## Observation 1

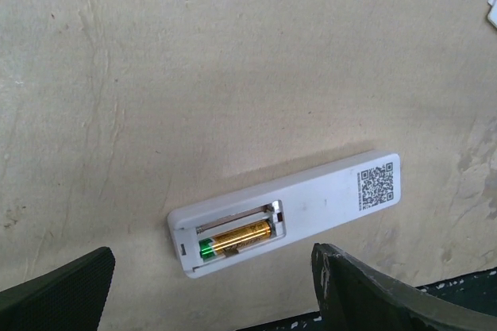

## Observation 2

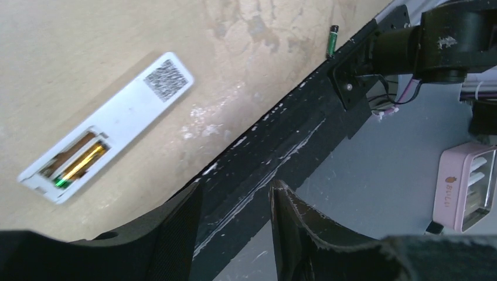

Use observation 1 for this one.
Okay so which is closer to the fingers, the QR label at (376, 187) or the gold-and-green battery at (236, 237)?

gold-and-green battery

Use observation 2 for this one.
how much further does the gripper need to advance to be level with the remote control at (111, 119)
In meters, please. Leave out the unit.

0.066

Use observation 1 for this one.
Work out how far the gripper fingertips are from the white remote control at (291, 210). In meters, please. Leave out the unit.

0.064

